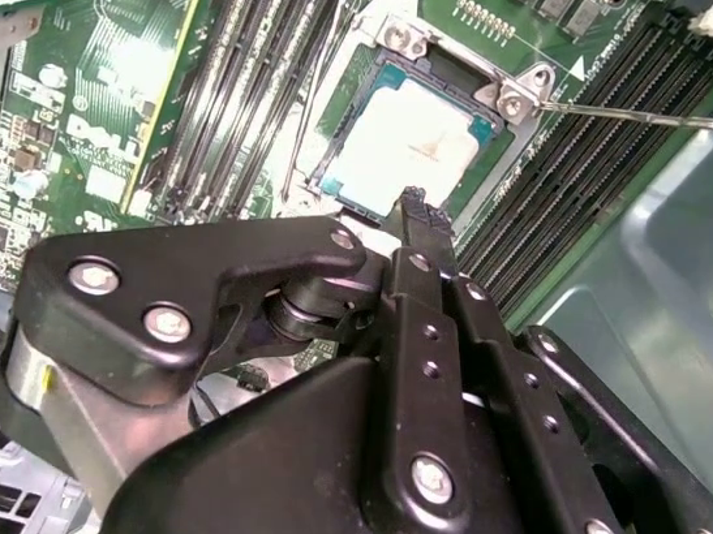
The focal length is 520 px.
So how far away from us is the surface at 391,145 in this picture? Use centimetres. 18.3 cm
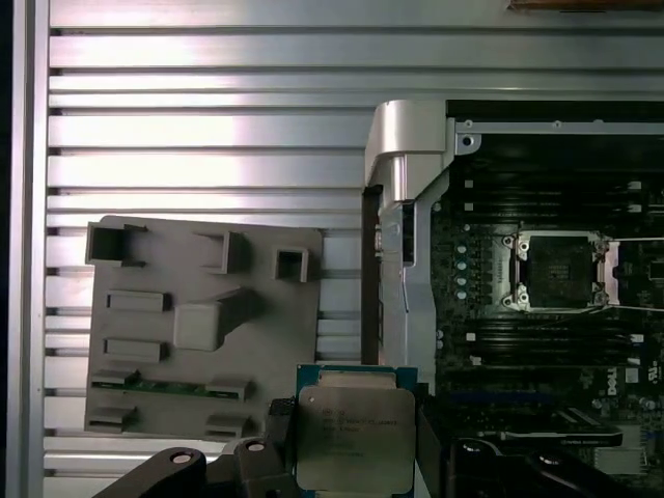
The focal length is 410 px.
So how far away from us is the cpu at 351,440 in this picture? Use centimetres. 14.7 cm
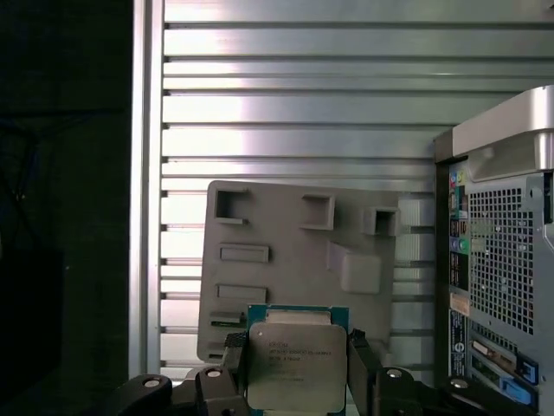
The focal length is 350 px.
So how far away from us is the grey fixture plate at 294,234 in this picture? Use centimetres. 39.3 cm
